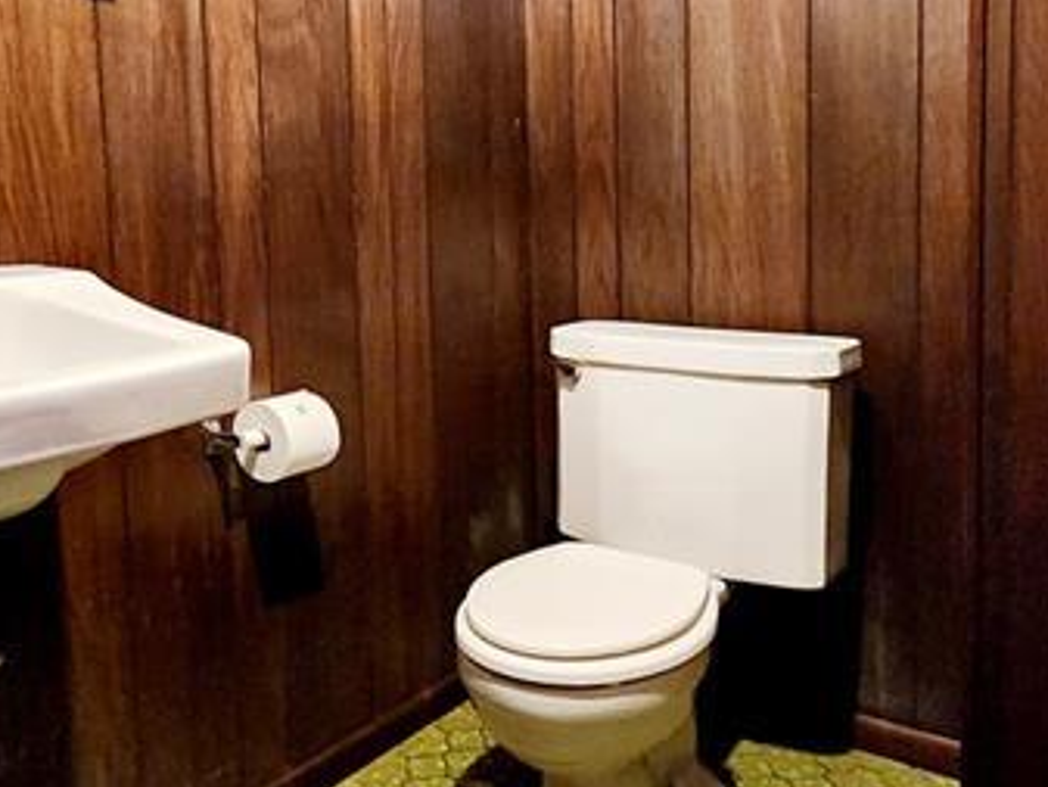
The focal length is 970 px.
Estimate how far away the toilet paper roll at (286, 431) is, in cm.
144.0
